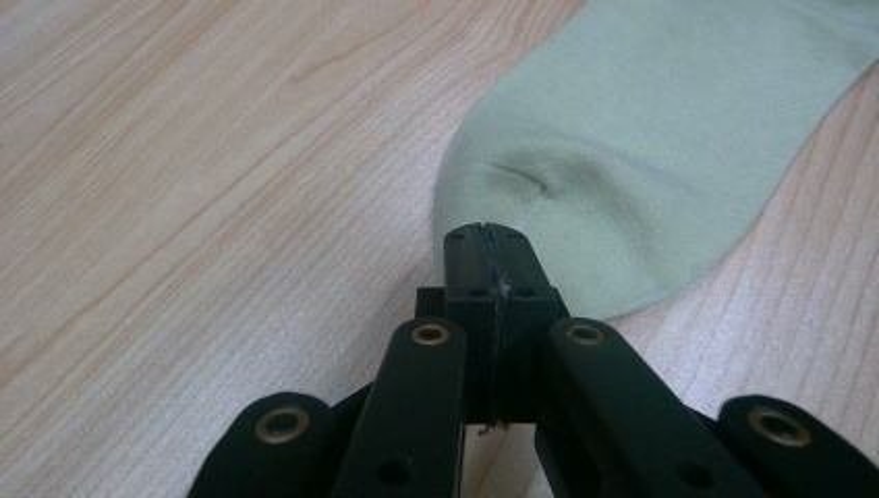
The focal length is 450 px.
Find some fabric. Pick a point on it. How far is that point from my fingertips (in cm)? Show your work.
Where the fingertips would meet: at (478, 279), depth ≈ 11.4 cm
Fabric: at (625, 150), depth ≈ 12.8 cm
Ahead = object depth - fingertip depth = 12.8 - 11.4 = 1.4 cm
Right of the fingertips ≈ 4.3 cm
Down from the fingertips ≈ -3.6 cm
Total distance = sqrt(ahead^2 + right^2 + down^2) = sqrt(1.4^2 + 4.3^2 + (-3.6)^2) = 5.8 cm
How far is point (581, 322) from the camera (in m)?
0.07
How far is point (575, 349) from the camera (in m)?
0.07
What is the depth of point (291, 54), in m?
0.14
